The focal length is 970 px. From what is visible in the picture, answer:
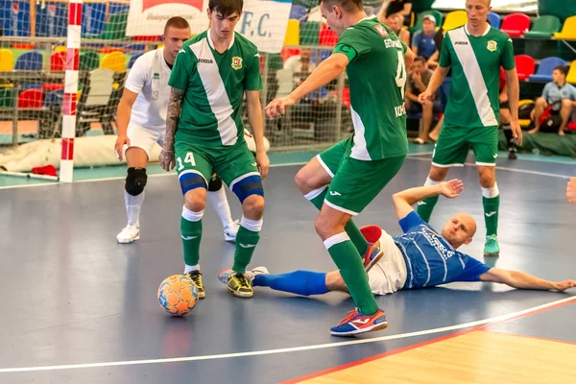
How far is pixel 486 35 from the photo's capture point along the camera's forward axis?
772cm

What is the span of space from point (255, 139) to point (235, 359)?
1804 mm

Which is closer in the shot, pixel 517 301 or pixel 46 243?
pixel 517 301

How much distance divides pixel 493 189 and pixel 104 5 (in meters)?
8.64

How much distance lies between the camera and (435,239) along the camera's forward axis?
6.34m

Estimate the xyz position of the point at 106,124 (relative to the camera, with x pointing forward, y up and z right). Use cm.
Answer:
(1309, 91, -245)

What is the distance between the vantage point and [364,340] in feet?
17.3

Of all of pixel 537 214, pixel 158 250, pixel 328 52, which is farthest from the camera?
pixel 328 52

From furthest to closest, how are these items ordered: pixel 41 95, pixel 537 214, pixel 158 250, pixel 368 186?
1. pixel 41 95
2. pixel 537 214
3. pixel 158 250
4. pixel 368 186

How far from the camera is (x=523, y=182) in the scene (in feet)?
38.3

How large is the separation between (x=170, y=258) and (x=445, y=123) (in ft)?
8.20

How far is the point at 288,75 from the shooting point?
1413 centimetres

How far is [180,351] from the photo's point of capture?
495 cm

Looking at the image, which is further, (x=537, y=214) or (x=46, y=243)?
(x=537, y=214)

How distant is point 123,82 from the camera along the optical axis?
12.8m

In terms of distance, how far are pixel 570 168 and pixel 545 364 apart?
8769 millimetres

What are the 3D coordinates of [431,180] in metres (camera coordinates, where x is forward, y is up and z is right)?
(7.90, 0.09, 1.17)

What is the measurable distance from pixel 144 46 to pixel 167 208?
5.41 meters

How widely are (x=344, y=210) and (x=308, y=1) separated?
35.9 feet

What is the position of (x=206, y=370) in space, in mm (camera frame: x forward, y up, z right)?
(4648, -851, -388)

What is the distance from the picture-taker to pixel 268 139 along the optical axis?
14.4m

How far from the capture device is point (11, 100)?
1262cm

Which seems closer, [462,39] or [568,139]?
[462,39]
